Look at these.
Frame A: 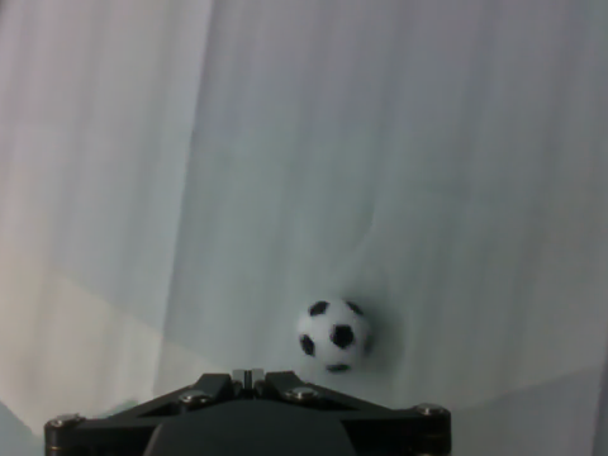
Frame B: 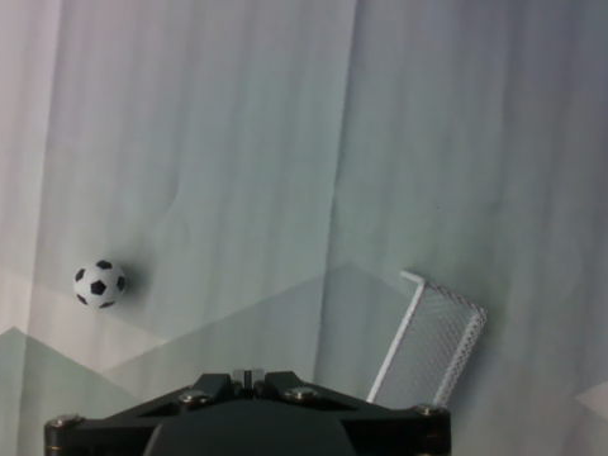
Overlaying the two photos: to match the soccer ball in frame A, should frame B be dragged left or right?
right

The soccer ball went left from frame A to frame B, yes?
yes

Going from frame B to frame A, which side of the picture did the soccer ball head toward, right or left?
right

